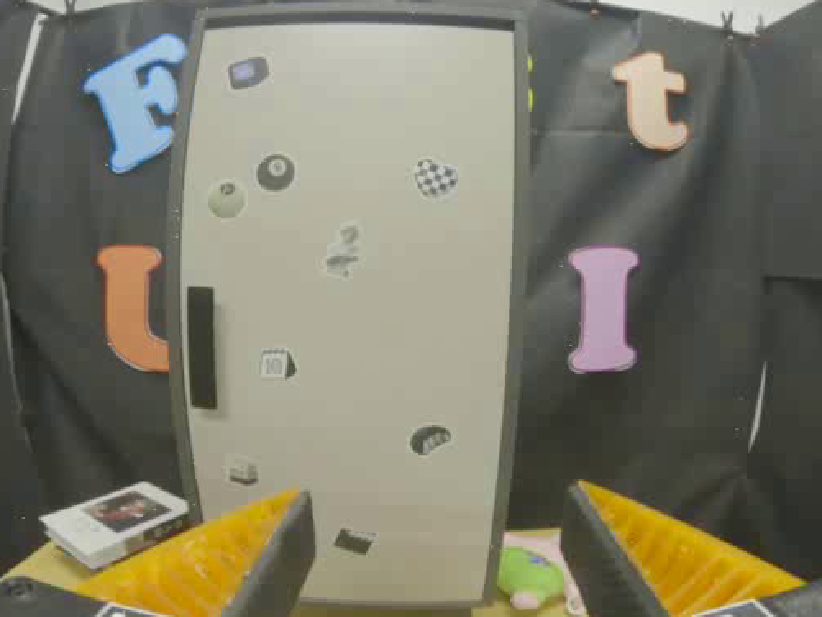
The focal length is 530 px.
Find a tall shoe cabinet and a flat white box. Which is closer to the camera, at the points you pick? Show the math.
Tall shoe cabinet: pixel (355, 301), depth ≈ 55.3 cm
Flat white box: pixel (114, 522), depth ≈ 65.2 cm
Comparison: 55.3 < 65.2
Closer to the camera: tall shoe cabinet
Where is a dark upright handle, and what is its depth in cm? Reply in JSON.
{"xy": [202, 345], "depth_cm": 53.7}
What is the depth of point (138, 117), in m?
1.062
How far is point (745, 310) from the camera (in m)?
1.102
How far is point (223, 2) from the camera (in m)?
1.059
